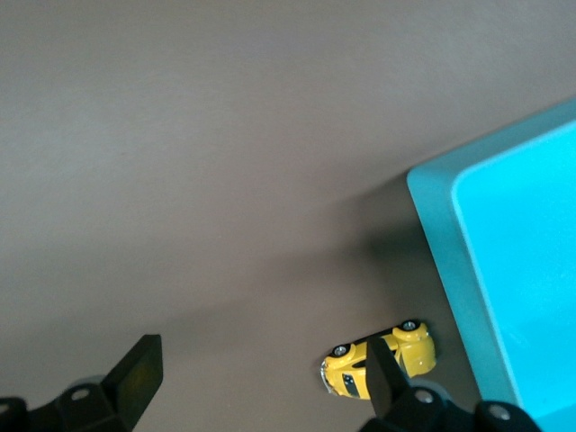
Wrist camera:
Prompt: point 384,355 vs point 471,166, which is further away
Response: Of the pair point 384,355 and point 471,166, the one farther out is point 471,166.

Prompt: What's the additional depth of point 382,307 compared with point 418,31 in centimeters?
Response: Depth-wise, point 382,307 exceeds point 418,31 by 5.1 centimeters.

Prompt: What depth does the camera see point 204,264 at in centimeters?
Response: From the viewpoint of this photo, point 204,264 is 30.7 centimeters away.

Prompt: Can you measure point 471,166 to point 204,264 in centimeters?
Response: Point 471,166 and point 204,264 are 22.1 centimeters apart.

